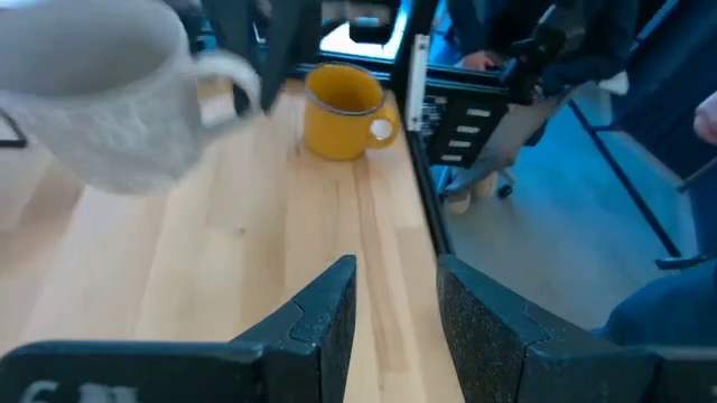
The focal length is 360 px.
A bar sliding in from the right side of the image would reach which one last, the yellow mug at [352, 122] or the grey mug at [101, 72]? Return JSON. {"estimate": "the grey mug"}
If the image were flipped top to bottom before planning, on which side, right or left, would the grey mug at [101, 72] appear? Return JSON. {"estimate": "left"}
